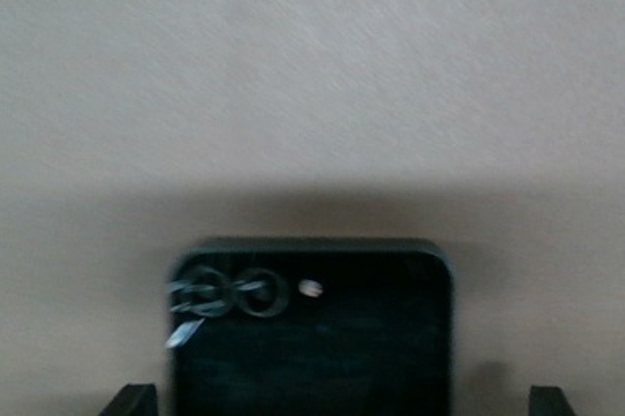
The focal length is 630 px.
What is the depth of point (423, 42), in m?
0.17
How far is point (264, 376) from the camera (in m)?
0.15
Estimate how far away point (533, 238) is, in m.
0.17
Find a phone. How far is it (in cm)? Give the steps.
Pixel: (308, 343)
Edge pixels: (174, 391), (449, 391)
Size in pixels = 449 - 174 = 275 px
True size ≈ 6.5 cm
Distance from the camera = focal length × true size / size in pixels = 630 × 6.5 / 275 = 14.9 cm
